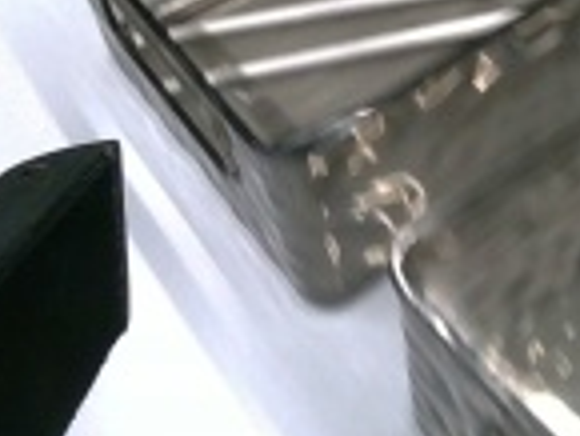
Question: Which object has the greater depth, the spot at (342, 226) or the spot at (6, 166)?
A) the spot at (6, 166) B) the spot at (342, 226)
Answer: A

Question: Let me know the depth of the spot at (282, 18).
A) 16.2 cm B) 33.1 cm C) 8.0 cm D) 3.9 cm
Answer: B

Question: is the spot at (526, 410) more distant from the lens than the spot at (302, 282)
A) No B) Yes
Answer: A

